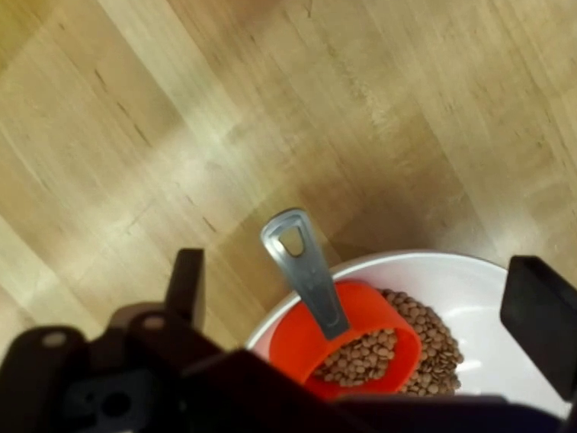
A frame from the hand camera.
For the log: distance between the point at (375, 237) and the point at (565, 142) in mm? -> Roughly 117 mm.
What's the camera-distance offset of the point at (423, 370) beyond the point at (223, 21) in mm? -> Just about 59 mm.
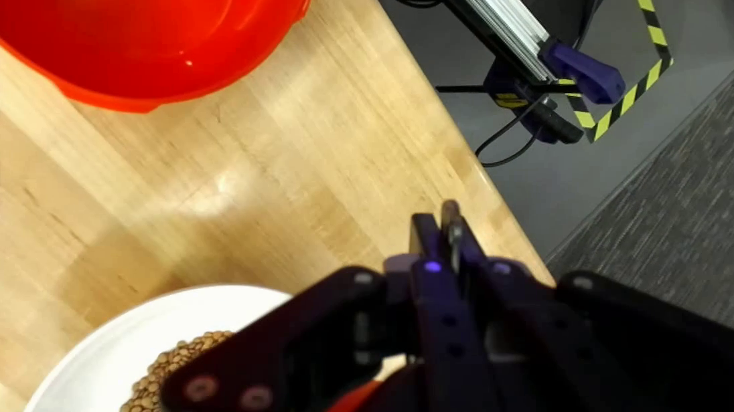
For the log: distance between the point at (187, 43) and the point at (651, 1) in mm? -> Roughly 1859 mm.
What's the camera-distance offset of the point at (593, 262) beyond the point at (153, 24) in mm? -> Just about 1558 mm.
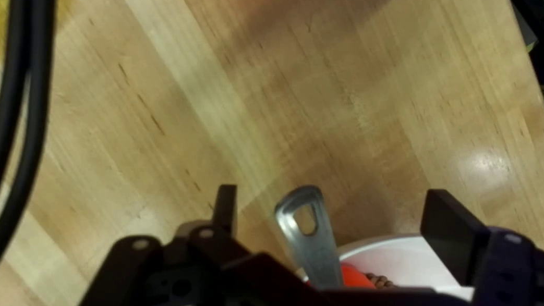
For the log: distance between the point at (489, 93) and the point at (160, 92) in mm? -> Roughly 206 mm.
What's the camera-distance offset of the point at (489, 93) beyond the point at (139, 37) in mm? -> Just about 51 mm.
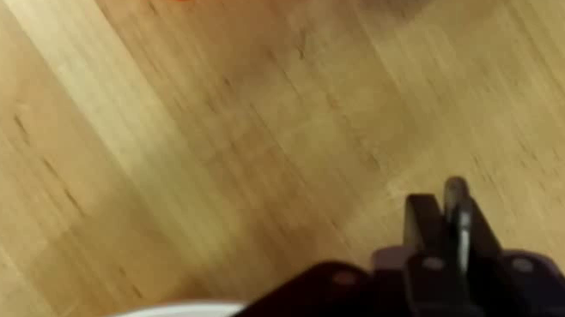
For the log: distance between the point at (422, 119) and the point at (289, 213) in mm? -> Roughly 64 mm.
